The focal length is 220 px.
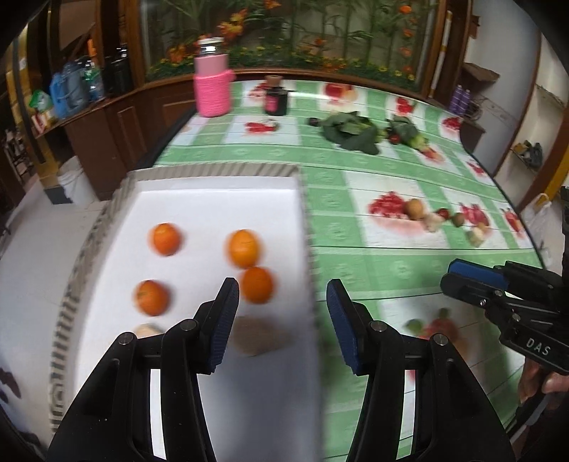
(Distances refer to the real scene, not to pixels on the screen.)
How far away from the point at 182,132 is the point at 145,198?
0.663ft

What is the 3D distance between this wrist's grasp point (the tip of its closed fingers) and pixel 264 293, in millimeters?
40

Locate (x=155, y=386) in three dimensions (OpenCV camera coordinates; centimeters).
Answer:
(-10.2, 12.4, 12.1)

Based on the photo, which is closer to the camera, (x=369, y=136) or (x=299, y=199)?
(x=299, y=199)

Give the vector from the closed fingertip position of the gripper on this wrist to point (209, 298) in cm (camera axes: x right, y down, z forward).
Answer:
(-6.3, 2.3, 4.7)

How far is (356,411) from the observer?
122 mm

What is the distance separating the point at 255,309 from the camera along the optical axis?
17.5cm

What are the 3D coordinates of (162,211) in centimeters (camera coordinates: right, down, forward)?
(-14.5, -2.5, 23.8)

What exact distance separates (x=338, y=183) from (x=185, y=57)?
123.7cm

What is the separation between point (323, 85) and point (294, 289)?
1.720ft

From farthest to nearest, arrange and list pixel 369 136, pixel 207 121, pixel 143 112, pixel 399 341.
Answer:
pixel 143 112, pixel 207 121, pixel 369 136, pixel 399 341

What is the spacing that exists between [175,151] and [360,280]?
343 mm

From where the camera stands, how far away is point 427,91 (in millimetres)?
994

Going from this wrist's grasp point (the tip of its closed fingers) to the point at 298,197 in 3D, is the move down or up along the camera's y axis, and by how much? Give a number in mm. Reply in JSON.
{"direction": "up", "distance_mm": 75}

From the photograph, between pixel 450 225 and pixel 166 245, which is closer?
pixel 166 245

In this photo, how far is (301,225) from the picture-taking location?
0.23m

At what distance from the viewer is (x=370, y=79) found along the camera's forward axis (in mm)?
1020

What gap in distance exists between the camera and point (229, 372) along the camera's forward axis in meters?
0.14

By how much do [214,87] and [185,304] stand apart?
42.1cm

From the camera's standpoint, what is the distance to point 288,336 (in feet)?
0.53

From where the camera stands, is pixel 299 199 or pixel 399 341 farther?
pixel 299 199

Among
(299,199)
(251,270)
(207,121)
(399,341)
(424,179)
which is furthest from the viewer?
(207,121)

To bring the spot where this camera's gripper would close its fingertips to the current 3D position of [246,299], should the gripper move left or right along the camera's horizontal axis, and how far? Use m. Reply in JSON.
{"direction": "left", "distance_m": 0.030}

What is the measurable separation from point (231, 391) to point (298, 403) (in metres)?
0.05

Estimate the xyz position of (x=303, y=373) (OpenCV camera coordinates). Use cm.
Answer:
(1.7, 10.9, 14.3)

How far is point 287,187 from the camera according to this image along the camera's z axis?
26.6cm

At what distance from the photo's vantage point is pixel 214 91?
14.95 inches
